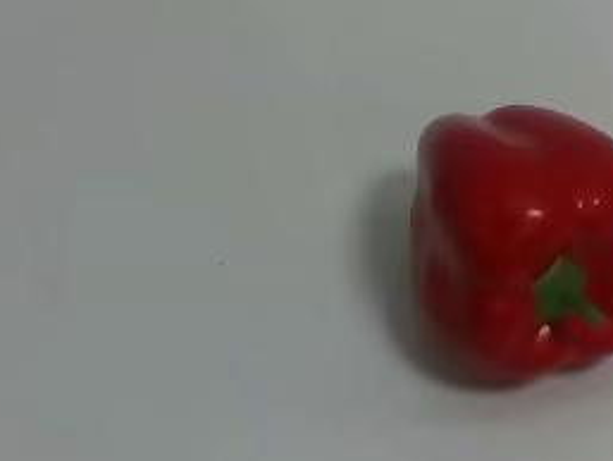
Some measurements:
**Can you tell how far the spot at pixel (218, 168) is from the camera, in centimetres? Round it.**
52

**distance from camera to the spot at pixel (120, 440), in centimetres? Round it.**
44

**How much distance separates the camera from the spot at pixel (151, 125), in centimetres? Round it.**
53

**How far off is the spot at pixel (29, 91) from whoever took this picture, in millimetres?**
548

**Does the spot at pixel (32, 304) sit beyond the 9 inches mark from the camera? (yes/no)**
yes

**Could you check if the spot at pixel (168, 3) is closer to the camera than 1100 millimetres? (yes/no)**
yes

